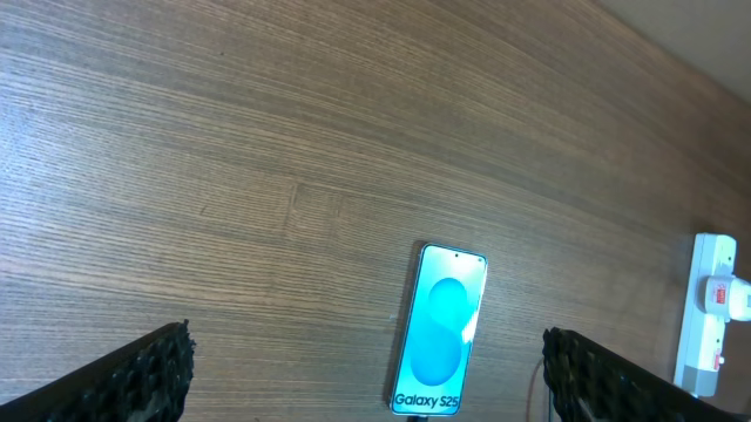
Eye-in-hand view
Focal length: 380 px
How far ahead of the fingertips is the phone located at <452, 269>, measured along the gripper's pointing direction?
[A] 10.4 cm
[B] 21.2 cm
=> B
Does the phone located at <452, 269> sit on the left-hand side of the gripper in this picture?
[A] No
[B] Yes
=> A
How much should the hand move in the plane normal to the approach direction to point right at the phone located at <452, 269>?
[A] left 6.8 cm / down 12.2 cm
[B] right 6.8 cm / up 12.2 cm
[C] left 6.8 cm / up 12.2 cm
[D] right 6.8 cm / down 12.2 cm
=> D
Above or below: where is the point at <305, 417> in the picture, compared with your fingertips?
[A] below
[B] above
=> A
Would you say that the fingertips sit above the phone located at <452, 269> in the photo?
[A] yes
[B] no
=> B
